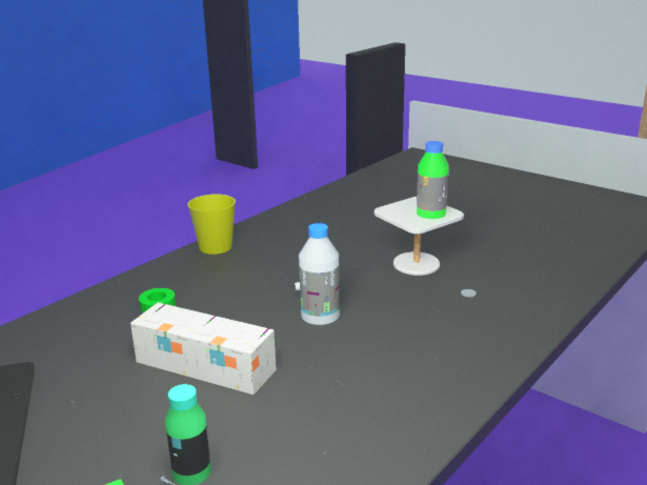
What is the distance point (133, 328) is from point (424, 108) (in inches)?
45.74

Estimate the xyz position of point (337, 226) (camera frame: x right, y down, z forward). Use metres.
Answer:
(0.029, -0.033, 1.499)

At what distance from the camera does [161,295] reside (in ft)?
3.99

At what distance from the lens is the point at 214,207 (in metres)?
1.42

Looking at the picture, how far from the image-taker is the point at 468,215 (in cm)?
154.3

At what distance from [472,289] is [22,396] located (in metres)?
0.73

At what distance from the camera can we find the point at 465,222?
1506 mm

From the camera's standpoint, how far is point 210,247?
1381mm

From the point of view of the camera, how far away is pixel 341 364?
3.413 ft

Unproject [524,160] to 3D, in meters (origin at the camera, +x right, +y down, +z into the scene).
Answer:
(0.509, -0.208, 1.790)

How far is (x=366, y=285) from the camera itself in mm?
1259

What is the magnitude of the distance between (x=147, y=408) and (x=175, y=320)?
0.440 ft

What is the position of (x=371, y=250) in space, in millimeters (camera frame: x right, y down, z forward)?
(95, 16, 1388)

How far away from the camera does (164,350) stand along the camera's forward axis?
1020 mm

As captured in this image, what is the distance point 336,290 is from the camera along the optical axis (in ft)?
3.72
